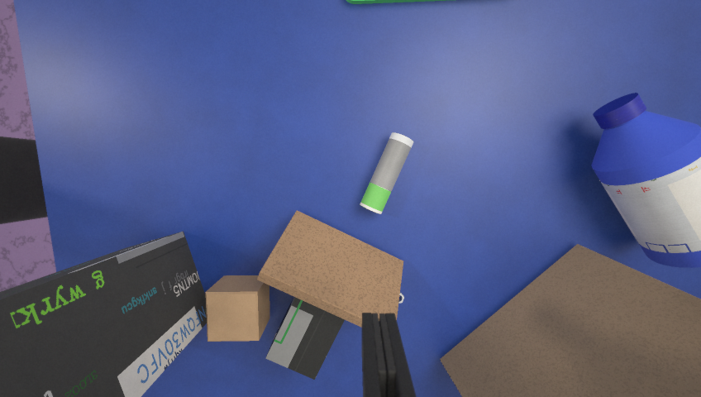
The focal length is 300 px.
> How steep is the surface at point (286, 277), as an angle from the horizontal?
Approx. 55 degrees.
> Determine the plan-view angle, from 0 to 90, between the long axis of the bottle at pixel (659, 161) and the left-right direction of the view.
Approx. 55 degrees.
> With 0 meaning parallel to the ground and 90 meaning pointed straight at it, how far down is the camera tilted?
Approx. 85 degrees.
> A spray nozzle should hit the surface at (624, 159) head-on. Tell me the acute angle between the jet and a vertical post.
Approx. 69 degrees.
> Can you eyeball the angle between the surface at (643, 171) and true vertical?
Approx. 40 degrees.
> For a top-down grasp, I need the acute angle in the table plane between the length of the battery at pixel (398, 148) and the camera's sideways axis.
Approx. 66 degrees.
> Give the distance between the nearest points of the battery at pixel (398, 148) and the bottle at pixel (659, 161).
Approx. 14.9 centimeters.
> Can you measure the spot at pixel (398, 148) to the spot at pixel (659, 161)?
Approx. 18.9 centimeters.
